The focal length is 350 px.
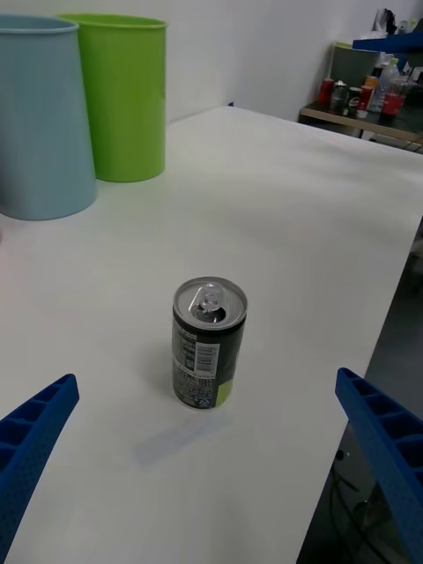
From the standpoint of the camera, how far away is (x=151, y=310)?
0.374 metres

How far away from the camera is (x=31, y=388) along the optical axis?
297 mm

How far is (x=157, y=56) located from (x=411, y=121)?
142.3cm

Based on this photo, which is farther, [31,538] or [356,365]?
[356,365]

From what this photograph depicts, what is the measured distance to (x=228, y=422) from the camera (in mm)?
285

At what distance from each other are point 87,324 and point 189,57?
0.741 m

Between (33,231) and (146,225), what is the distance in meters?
0.153

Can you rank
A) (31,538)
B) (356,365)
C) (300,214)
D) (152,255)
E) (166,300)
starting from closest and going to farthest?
(31,538), (356,365), (166,300), (152,255), (300,214)

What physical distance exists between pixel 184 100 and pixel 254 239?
21.99 inches

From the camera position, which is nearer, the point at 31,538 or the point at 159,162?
the point at 31,538

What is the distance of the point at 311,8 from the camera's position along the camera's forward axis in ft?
3.923

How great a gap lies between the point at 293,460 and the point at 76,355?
21.1 cm

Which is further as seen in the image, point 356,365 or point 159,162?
point 159,162

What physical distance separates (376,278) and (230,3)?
812mm

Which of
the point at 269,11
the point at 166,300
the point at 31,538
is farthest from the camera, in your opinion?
the point at 269,11

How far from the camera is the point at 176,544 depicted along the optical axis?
0.221 metres

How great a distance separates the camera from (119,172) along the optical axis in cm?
58.6

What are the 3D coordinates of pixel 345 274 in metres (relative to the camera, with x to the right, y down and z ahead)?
(0.174, -0.012, 0.446)

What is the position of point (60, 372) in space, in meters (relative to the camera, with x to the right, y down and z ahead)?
(-0.135, 0.080, 0.310)

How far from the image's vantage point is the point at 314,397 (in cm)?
30.8

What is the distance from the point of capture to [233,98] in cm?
103.8

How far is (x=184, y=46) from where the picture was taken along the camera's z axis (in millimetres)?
784

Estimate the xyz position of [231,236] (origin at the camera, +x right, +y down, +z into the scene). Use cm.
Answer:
(3.0, -6.7, 49.4)
